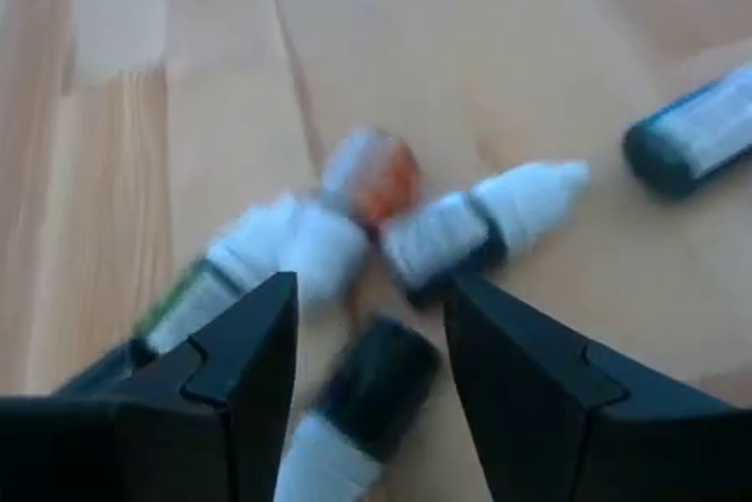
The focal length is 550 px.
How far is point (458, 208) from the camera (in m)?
0.116
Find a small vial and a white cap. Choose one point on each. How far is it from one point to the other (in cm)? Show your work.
Small vial: at (724, 122), depth ~ 11.0 cm
White cap: at (526, 196), depth ~ 11.5 cm
Difference in the image plane ~ 4.1 cm
Depth difference = 11.5 - 11.0 = 0.5 cm
Total distance = sqrt(difference in the image plane**2 + depth difference**2) = sqrt(4.1**2 + 0.5**2) = 4.1 cm
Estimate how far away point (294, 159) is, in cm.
15.8
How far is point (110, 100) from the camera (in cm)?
19.5
